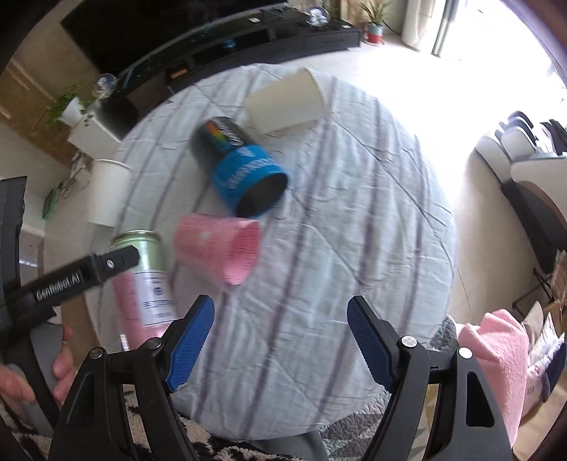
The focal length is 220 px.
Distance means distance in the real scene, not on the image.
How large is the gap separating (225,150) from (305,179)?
9.3 cm

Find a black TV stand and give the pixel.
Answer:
(248, 39)

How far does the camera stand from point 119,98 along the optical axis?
0.948 m

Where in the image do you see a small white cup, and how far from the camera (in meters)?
(287,101), 0.203 meters

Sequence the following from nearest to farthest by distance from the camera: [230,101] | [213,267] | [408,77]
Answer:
1. [213,267]
2. [230,101]
3. [408,77]

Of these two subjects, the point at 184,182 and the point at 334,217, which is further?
the point at 184,182

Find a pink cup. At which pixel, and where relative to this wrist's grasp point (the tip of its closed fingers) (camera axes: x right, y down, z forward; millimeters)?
[220,248], offset (-47, -32, 38)

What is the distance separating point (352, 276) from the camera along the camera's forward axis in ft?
0.671

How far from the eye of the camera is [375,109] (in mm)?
244

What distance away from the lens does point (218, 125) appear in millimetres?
199

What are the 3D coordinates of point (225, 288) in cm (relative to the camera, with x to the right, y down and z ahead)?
(-5.6, 4.7, 21.9)

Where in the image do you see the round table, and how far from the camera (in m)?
(372, 199), 0.217 m

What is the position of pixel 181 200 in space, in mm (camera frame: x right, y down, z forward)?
(-122, -53, 252)

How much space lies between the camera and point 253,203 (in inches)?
8.53

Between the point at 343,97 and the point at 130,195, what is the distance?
34.6 centimetres

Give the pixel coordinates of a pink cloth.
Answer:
(496, 362)

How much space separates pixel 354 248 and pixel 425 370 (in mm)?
162

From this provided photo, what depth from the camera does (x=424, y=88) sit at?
1.071 m

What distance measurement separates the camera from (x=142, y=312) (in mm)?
169

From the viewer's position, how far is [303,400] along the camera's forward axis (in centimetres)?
18.2

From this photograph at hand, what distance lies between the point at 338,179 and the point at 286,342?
0.584 ft

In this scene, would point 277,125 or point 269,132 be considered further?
point 269,132

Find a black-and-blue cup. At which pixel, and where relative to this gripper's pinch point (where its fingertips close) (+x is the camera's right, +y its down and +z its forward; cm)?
(241, 167), offset (-3.4, -10.2, 5.1)
